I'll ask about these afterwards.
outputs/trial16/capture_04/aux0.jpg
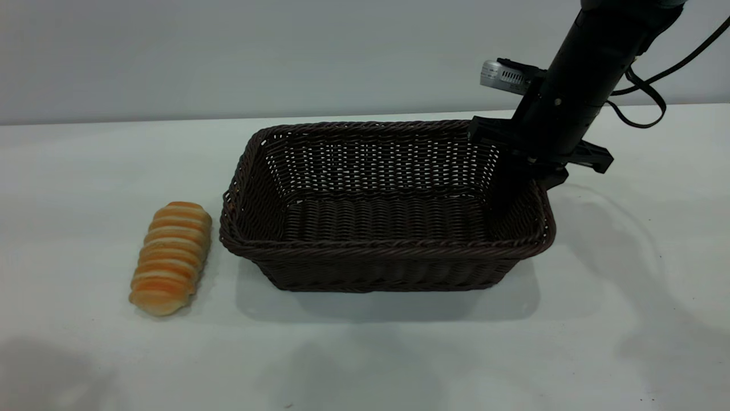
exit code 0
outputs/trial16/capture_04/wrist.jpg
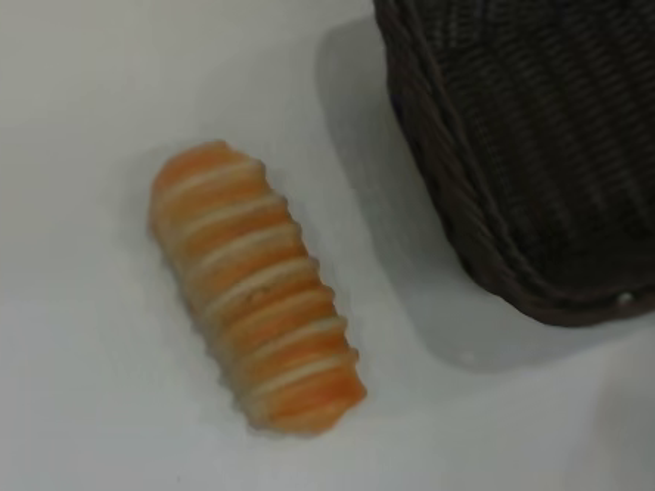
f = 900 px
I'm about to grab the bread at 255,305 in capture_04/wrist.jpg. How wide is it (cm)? 6.6
